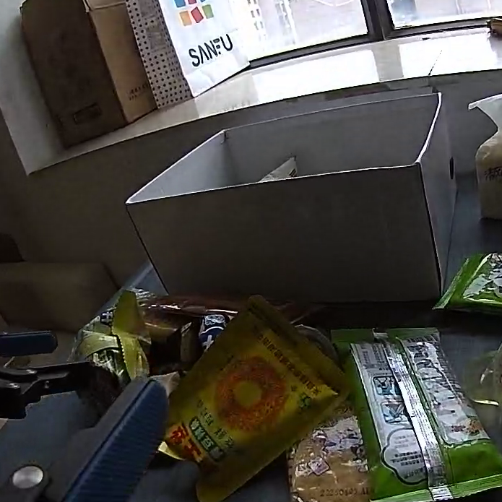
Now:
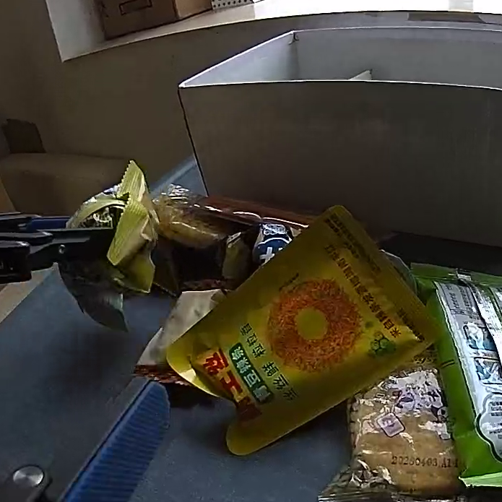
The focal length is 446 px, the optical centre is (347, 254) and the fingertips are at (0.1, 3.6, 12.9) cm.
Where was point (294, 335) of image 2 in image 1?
[235, 404]
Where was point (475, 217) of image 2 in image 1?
[388, 279]
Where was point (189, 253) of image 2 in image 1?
[153, 346]
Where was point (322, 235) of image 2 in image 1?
[247, 321]
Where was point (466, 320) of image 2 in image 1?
[376, 372]
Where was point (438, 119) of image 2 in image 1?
[337, 203]
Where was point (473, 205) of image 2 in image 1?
[384, 269]
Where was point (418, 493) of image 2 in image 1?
out of view
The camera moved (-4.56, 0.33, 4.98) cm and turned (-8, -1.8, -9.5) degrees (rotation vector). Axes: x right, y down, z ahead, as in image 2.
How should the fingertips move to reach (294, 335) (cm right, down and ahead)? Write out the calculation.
Match in image 1: (235, 404)
Lens distortion: too large to triangulate
Depth ≈ 22.0 cm
Right of the camera = (x - centre x) · depth / focal length = (294 - 347) · 22.0 / 446 = -2.6 cm
Down from the camera = (y - centre y) · depth / focal length = (335 - 254) · 22.0 / 446 = 4.0 cm
Offset = (right, down, depth) - fingertips = (-2.6, 4.0, 22.0) - (0.1, 3.6, 12.9) = (-2.7, 0.4, 9.1) cm
Would the fingertips close on that exact spot? no
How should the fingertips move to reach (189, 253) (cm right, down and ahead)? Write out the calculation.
Match in image 1: (153, 346)
Lens distortion: too large to triangulate
Depth ≈ 32.4 cm
Right of the camera ≈ -12.0 cm
Down from the camera ≈ -0.1 cm
Offset = (right, down, depth) - fingertips = (-12.0, -0.1, 32.4) - (0.1, 3.6, 12.9) = (-12.1, -3.7, 19.5) cm
Would the fingertips close on that exact spot? no
